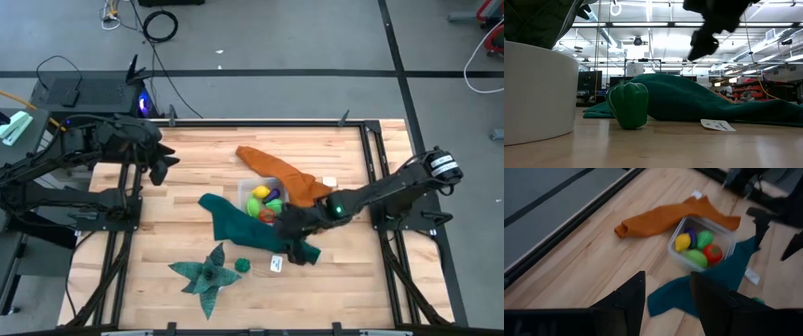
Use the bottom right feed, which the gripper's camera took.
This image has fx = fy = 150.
1. Estimate the camera's range to the spot at (524,193).
about 152.4 centimetres
2. Please tell me the depth of the red tomato at (712,253) as seen from the camera.
about 43.5 centimetres
3. Checking: how far is the spot at (612,259) from my camera right now?
about 42.5 centimetres
4. Please identify which of the spot at (550,208) and the spot at (582,243) is nearest the camera.
the spot at (582,243)
5. Estimate depth: the spot at (635,212).
about 51.6 centimetres
